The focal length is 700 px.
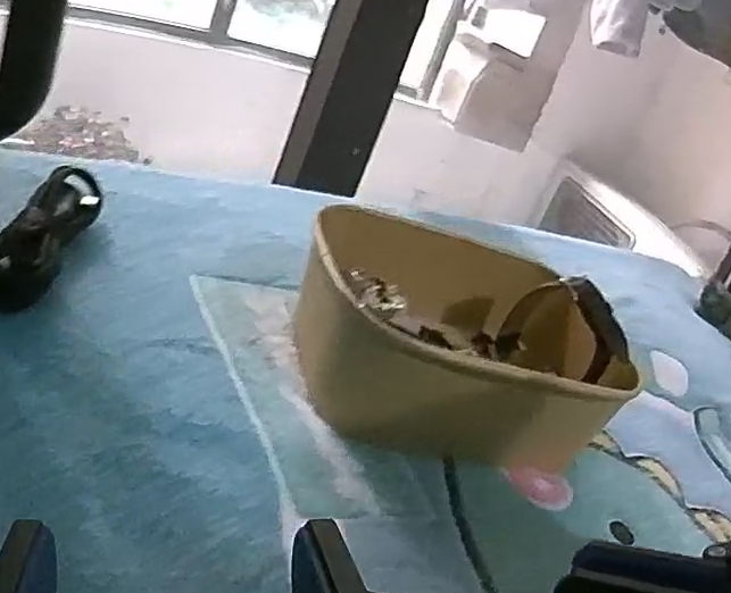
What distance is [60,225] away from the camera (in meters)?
0.29

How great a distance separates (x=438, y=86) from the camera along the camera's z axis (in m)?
2.25

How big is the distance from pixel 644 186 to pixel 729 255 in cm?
147.3

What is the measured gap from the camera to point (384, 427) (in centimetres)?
27.7

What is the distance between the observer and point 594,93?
2348mm

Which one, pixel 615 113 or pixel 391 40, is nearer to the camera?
pixel 391 40

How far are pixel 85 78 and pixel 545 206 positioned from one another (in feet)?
5.29

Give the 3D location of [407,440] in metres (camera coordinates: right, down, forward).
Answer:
(0.018, 0.058, 0.284)

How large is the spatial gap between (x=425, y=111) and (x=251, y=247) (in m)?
1.90

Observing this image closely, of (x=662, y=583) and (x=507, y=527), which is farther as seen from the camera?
(x=507, y=527)

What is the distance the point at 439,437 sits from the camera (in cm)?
28.6

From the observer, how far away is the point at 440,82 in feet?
7.37

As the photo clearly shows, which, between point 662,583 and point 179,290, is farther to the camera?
point 179,290

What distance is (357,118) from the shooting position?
0.61 m

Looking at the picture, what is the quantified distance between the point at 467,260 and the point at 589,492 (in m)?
0.13

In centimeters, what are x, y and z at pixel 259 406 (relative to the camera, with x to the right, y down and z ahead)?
(-4.1, 4.3, 27.2)

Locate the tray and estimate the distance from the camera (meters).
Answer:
[422,384], 0.264 meters

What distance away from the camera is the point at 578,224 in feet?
7.71
